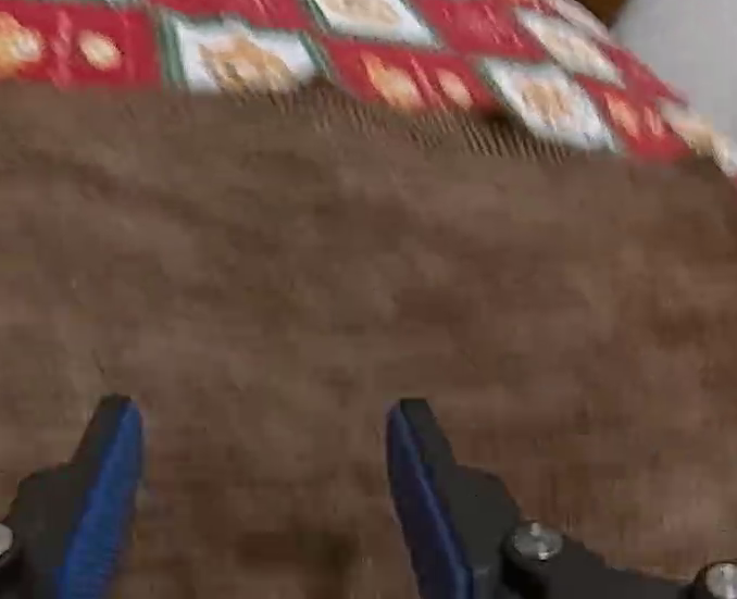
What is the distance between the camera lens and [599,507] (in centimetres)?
18.6

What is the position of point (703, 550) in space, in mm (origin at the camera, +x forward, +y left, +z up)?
(187, -112, -82)

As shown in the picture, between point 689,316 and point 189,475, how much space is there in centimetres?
21.8

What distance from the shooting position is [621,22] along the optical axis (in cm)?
205.9

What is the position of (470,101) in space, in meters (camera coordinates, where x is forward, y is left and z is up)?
(0.345, -0.057, 0.105)

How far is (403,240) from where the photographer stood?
23.1 centimetres

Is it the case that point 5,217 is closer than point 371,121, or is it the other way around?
point 5,217

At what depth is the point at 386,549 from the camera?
6.06 inches

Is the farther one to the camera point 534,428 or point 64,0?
point 64,0

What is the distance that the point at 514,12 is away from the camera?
48.4cm

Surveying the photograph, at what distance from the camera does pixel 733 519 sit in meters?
0.200

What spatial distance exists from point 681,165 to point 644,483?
0.232 metres

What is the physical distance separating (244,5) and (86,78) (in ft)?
0.401

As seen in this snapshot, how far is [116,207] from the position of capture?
190mm

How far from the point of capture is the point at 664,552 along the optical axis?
0.597ft

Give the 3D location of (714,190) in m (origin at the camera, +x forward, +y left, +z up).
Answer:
(0.341, -0.200, 0.057)

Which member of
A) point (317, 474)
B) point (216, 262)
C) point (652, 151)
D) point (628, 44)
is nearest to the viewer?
point (317, 474)

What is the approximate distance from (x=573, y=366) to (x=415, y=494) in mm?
135

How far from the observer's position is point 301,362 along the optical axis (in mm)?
181

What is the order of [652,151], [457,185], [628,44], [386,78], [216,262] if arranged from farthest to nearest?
[628,44] → [652,151] → [386,78] → [457,185] → [216,262]

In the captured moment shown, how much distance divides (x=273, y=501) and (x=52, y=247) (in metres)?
0.092

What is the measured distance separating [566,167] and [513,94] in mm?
86

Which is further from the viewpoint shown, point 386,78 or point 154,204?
point 386,78
